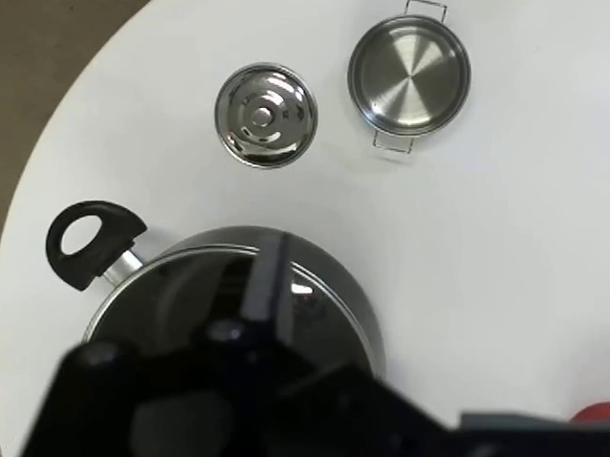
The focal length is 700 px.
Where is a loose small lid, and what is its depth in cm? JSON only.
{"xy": [267, 117], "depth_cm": 63.9}
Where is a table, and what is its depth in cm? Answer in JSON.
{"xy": [539, 200], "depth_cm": 62.3}
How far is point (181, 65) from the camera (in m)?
0.650
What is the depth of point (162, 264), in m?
0.567
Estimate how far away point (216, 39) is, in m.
0.643
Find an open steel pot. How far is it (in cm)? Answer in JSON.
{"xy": [409, 76], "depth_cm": 60.2}
